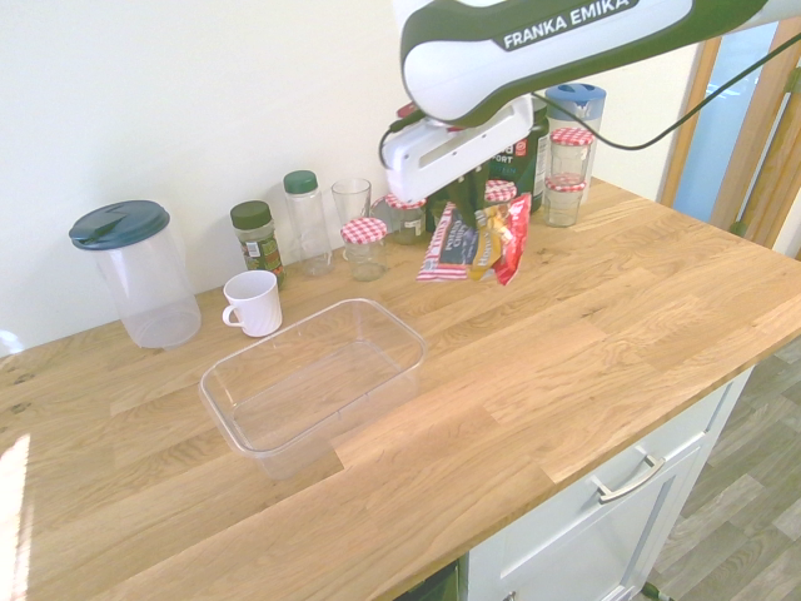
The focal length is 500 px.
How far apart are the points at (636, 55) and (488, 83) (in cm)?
10.2
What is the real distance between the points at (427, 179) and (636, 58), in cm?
29.3
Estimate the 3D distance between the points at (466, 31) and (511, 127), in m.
0.263
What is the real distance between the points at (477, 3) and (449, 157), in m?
0.216
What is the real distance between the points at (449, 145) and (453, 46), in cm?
21.0
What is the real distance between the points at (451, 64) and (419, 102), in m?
0.048
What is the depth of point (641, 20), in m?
0.298
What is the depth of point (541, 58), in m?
0.343
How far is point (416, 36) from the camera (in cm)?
38.7
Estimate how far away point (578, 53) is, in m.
0.329
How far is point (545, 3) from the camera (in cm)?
32.0
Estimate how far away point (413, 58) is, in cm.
39.3
